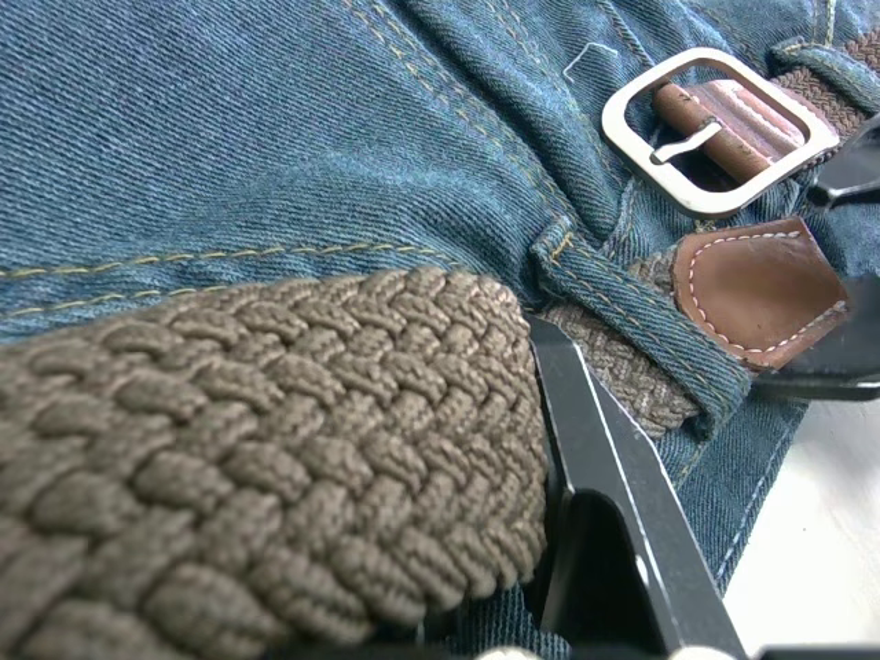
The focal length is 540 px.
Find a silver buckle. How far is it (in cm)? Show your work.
Position in the image: (697, 202)
Endpoints: (653, 69), (770, 186)
Span in pixels = sqrt((770 - 653)**2 + (186 - 69)**2) = 165 px
True span ~ 3.9 cm
Distance from the camera = focal length * true span / span in pixels = 540 * 3.9 / 165 = 12.8 cm
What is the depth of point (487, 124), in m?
0.112
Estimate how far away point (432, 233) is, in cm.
8.8
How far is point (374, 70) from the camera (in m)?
0.107
